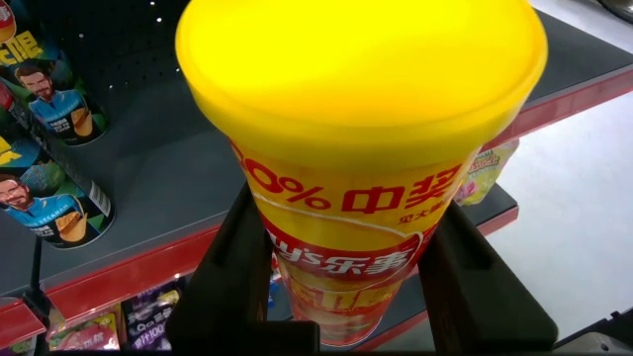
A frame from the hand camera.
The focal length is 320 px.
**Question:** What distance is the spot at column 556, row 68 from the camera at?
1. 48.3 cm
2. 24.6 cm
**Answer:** 1

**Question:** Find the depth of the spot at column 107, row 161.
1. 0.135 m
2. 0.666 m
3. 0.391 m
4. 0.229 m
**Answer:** 3

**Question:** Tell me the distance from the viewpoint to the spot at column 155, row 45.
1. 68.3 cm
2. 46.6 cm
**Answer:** 2

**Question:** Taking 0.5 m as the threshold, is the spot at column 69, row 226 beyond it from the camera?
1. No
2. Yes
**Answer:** 1

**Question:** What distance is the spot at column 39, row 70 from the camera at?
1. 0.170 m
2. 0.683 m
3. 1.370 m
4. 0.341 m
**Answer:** 4

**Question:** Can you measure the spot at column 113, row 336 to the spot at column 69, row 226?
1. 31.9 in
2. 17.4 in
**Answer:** 2

